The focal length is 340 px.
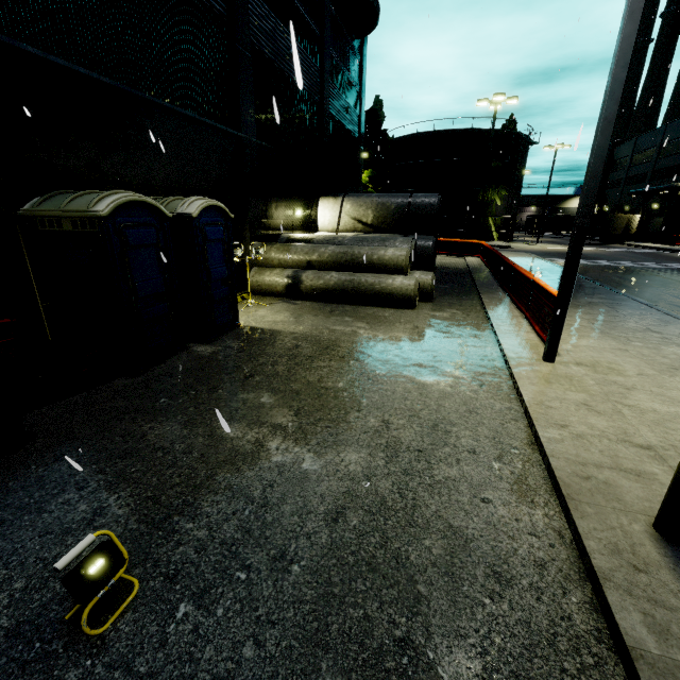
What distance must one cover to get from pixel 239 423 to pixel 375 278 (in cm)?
721

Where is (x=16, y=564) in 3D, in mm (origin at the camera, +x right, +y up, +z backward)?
(-2591, -1800, -2723)

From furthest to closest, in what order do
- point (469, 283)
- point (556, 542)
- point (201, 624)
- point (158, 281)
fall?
point (469, 283), point (158, 281), point (556, 542), point (201, 624)

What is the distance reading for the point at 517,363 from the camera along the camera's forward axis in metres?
6.33

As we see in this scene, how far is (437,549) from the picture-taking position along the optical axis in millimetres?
2904

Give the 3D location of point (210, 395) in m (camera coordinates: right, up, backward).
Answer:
(-2.02, -0.87, -5.32)

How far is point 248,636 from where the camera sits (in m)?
2.28

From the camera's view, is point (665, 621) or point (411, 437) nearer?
point (665, 621)

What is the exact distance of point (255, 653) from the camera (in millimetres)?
2193

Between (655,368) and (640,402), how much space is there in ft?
6.00

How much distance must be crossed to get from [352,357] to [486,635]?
193 inches

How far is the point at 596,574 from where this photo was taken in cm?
258

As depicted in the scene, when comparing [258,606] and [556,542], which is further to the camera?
[556,542]

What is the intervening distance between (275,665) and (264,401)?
11.0 ft

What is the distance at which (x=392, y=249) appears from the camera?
10.9 meters

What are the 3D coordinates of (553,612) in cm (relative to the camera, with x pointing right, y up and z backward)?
(154, -197, -245)

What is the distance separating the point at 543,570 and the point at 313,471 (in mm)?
2227

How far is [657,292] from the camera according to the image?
1437 cm

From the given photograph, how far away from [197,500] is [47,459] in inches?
79.5

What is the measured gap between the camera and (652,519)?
3.06 m

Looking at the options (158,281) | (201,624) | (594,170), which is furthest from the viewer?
(158,281)

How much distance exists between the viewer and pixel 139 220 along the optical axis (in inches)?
228
